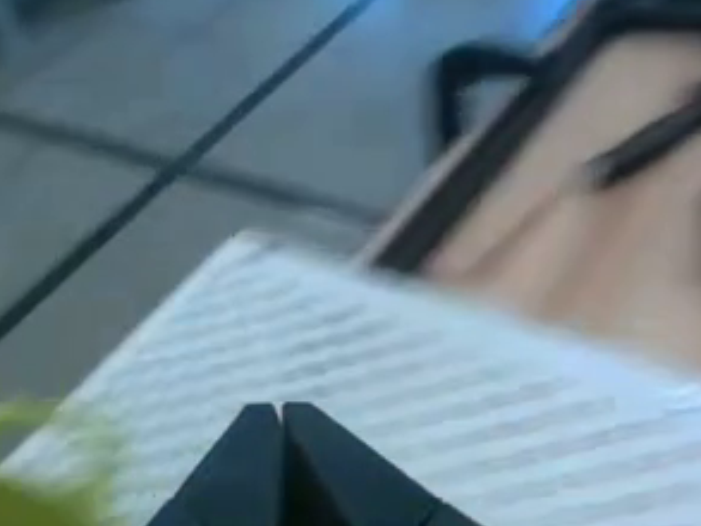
<question>Distance of the surface at [276, 15] from the lens? No need to be exact. Don't use digits.</question>
<answer>Three hundred thirteen centimetres.</answer>
<question>I'm wondering how far the surface at [46, 151] is from the surface at [94, 278]. No need to be exact. Don't use digits.</question>
<answer>Eighty-four centimetres.</answer>
<question>quick check: the surface at [558, 433] or the surface at [594, 108] closer to cam?</question>
<answer>The surface at [558, 433].</answer>
<question>Estimate the distance from the camera to the surface at [46, 151]. No need to be exact. Don't use digits.</question>
<answer>Two hundred seventy centimetres.</answer>
<question>What distance separates the surface at [53, 127] from the camera? No need to be exact. Don't use digits.</question>
<answer>Two hundred eighty-four centimetres.</answer>
<question>What's the camera's distance to the surface at [94, 278]? No need to be exact. Don't use digits.</question>
<answer>Two hundred ten centimetres.</answer>
<question>From the surface at [53, 127], how far is the surface at [70, 135]? No need to be exact. Don't use digits.</question>
<answer>Thirteen centimetres.</answer>
